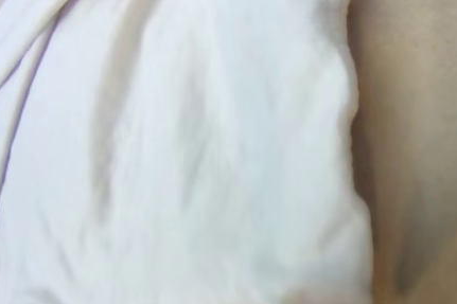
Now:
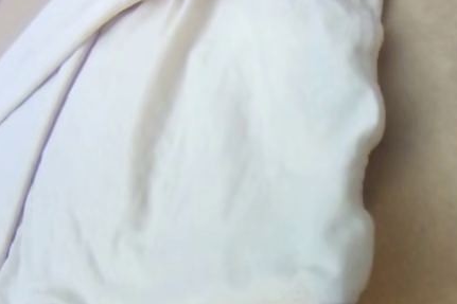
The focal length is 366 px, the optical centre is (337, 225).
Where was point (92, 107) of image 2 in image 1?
[53, 96]
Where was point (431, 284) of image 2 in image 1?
[420, 269]
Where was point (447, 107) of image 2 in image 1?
[431, 65]
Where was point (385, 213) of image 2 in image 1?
[363, 190]
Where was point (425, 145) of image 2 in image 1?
[407, 109]
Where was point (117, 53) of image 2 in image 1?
[74, 37]
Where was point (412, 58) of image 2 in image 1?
[388, 11]
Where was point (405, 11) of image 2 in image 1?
out of view
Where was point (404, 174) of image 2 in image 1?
[383, 144]
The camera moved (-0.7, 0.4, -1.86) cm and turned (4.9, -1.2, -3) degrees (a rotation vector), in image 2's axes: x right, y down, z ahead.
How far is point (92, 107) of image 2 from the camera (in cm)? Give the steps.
In image 1: (53, 96)
Lens distortion: too large to triangulate
Depth ≈ 19.9 cm
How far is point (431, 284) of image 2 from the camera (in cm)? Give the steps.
In image 1: (420, 269)
Lens distortion: small
With the camera's turn undone = (420, 269) rotated by (-4.9, 1.2, 3) degrees = (426, 306)
Parallax in y = 306 - 284 = 22 px
Pixels from centre = 306 - 225 = 81 px
Depth = (focal length × move down - pixels from centre × move ahead) / parallax = (366 × 0.4 - 81 × (-1.86)) / 22 = (146.4 - (-150.66)) / 22 = 297.06 / 22 = 13.5 cm
